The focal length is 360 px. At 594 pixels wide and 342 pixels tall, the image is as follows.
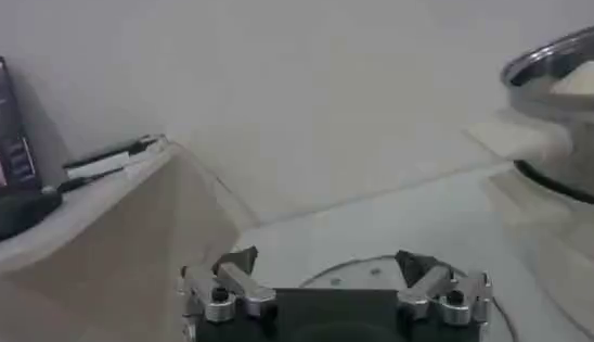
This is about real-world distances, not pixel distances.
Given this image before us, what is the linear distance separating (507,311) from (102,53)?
74.1 centimetres

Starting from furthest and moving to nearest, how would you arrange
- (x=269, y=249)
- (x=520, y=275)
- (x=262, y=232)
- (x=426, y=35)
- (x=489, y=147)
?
(x=262, y=232) > (x=269, y=249) > (x=426, y=35) > (x=520, y=275) > (x=489, y=147)

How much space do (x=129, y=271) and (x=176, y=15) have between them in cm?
56.4

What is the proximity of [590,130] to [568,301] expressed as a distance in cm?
17.6

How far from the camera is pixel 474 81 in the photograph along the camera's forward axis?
22.97 inches

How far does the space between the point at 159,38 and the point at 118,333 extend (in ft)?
2.348

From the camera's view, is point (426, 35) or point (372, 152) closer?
point (426, 35)

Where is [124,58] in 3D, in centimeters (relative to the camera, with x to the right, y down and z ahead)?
(-31.6, -20.6, 66.0)

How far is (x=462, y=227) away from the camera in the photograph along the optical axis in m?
0.496

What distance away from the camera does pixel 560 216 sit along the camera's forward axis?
0.256 meters

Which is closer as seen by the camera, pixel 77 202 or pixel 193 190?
pixel 77 202

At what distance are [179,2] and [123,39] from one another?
0.424 feet

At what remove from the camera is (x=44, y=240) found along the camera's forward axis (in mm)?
384

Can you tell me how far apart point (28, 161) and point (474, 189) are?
798mm

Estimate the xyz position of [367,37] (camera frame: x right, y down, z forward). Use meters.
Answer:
(0.118, -0.220, 0.583)

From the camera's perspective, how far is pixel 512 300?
36.2cm

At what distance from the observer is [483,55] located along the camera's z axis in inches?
22.33

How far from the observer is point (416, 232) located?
1.720 feet

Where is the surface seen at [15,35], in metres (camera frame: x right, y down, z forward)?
(-0.524, -0.253, 0.679)

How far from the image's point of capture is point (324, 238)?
1.969 feet

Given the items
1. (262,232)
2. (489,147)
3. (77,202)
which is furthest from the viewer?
(262,232)

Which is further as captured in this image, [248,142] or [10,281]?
[10,281]

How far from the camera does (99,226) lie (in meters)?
0.791
